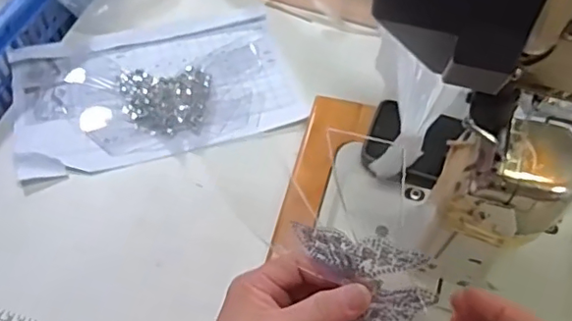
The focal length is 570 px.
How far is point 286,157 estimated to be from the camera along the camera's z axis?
0.548 m

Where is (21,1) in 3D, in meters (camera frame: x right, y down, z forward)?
(-0.284, -0.170, 0.609)

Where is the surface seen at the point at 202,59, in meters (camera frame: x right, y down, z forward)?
(-0.094, -0.113, 0.641)

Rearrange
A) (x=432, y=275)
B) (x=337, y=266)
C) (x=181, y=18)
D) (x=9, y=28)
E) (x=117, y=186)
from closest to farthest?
(x=337, y=266) → (x=432, y=275) → (x=117, y=186) → (x=9, y=28) → (x=181, y=18)

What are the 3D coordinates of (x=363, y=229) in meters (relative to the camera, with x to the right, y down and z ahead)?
(0.067, 0.061, 0.495)

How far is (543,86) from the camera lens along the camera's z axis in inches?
10.01

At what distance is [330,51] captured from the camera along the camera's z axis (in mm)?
658

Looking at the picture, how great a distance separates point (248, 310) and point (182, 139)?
281 mm

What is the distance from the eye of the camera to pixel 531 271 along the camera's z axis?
0.465m

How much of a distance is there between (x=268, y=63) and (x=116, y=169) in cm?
21.1

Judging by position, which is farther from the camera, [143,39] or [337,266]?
[143,39]

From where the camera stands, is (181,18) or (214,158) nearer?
(214,158)

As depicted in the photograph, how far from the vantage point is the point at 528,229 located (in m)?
0.364

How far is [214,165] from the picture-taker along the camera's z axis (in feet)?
1.807

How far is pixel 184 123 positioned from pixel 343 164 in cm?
16.5

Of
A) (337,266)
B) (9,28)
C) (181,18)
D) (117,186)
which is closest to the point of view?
(337,266)

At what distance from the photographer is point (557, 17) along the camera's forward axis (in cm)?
19.5

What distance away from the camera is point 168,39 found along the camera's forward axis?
0.656 metres

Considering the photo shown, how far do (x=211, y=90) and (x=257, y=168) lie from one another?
11.6 centimetres

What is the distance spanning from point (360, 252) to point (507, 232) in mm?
107

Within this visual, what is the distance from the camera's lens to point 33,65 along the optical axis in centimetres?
62.6

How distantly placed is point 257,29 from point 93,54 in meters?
0.190

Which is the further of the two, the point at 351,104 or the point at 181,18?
the point at 181,18
